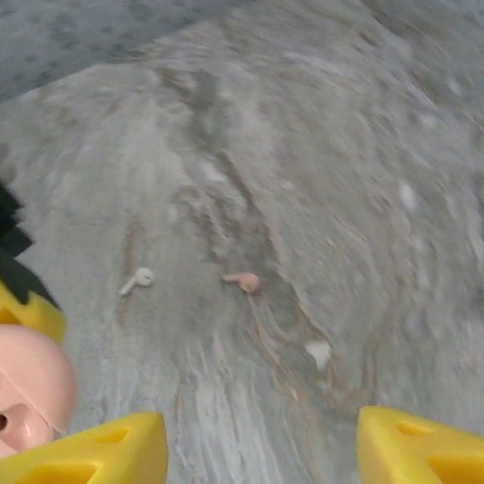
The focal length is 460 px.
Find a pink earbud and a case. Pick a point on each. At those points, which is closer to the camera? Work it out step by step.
Pink earbud: at (244, 284), depth ~ 39.5 cm
Case: at (6, 393), depth ~ 16.3 cm
Compare the depths: 16.3 < 39.5
Closer to the camera: case
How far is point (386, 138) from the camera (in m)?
0.48
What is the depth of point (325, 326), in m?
0.36
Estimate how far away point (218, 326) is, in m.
0.38
